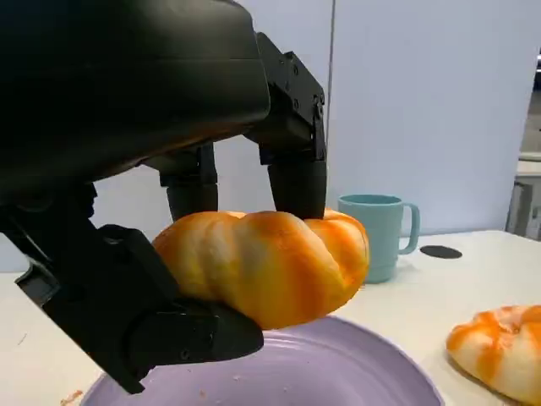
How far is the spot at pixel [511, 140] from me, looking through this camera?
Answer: 47.1 cm
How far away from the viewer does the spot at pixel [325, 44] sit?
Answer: 40.2 cm
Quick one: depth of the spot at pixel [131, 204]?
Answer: 41.9 cm
